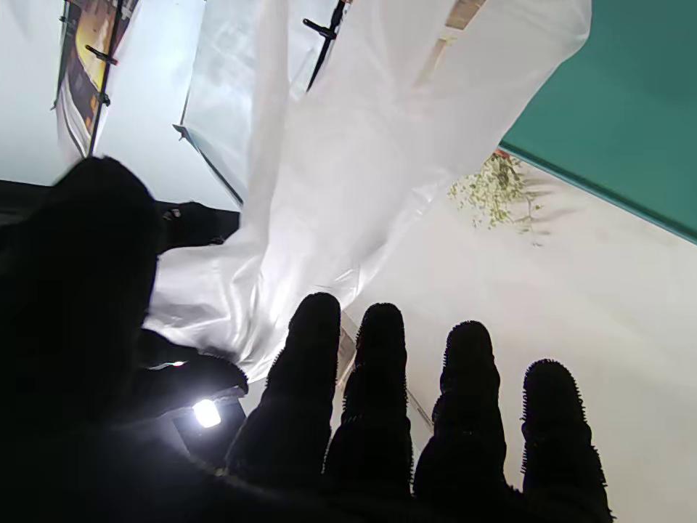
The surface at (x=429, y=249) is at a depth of 784 mm.
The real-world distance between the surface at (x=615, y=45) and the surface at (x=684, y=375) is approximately 458 mm.
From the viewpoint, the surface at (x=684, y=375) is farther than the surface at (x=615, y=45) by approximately 268 mm.
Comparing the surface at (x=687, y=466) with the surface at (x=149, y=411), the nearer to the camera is the surface at (x=149, y=411).
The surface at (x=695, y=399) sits 471 mm from the camera.
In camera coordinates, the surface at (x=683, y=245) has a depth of 495 mm.
